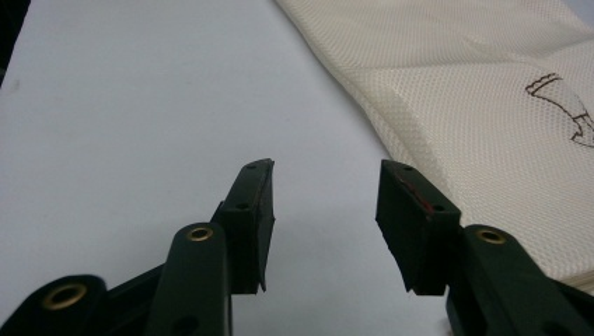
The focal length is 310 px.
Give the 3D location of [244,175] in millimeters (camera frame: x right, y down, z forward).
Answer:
(-16, 2, 93)

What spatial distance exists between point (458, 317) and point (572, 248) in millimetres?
166

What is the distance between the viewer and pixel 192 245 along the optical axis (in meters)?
0.066

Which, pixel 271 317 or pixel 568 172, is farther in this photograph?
pixel 568 172

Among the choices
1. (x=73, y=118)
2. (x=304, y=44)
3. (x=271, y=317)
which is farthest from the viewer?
(x=304, y=44)

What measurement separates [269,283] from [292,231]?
0.030 metres

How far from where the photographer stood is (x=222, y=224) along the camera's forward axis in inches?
2.95

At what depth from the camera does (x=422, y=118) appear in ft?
0.721

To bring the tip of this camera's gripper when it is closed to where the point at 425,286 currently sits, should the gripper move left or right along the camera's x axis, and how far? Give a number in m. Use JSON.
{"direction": "right", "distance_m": 0.023}

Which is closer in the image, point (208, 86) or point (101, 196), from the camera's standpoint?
point (101, 196)

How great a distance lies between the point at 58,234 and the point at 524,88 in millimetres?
350

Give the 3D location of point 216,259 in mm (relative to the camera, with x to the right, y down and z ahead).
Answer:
(-16, 19, 62)

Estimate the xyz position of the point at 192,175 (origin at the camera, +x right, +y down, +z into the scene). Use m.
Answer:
(-0.061, 0.004, 0.177)

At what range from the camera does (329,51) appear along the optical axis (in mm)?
263

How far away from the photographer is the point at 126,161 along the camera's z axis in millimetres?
176

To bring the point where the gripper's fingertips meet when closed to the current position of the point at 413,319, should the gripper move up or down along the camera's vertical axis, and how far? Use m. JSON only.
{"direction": "down", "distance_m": 0.065}

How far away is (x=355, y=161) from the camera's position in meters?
0.202

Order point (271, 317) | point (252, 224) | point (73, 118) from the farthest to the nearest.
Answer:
point (73, 118) > point (271, 317) > point (252, 224)

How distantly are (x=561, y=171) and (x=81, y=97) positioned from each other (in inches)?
13.32

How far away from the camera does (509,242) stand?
6.7 centimetres

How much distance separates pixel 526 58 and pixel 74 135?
0.379 meters

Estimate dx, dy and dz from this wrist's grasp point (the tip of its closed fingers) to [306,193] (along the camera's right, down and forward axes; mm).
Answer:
(-4, 8, 67)

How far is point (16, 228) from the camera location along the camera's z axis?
14.4cm

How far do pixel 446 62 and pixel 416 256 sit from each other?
0.266m

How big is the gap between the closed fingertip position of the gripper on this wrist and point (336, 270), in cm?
6.2

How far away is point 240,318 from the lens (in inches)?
5.33

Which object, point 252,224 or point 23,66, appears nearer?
point 252,224
